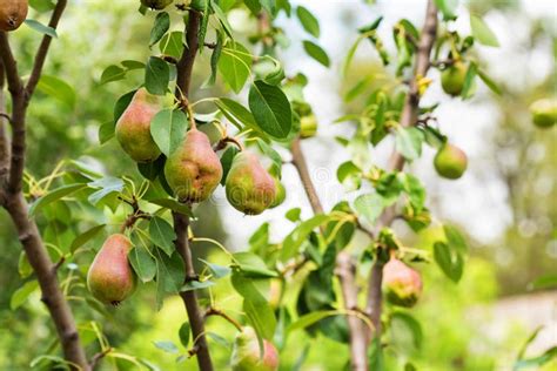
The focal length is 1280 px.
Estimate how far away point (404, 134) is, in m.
2.019
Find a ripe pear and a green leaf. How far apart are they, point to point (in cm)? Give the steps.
Ripe pear: pixel (139, 128), depth ≈ 141.0 cm
Green leaf: pixel (270, 109), depth ≈ 148.6 cm
Gap in the image plane ≈ 14.7 cm
Depth gap = 148.6 - 141.0 = 7.6 cm
Straight-line distance = √(gap in the image plane² + depth gap²) = √(14.7² + 7.6²) = 16.5 cm
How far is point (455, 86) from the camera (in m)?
2.179
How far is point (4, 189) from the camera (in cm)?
172.4
